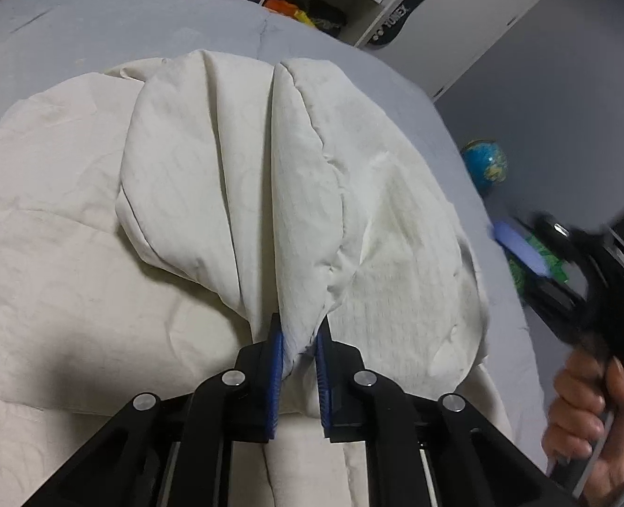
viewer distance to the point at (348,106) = 14.7 cm
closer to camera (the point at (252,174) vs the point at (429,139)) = The point at (252,174)
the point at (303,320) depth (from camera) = 10.2 cm
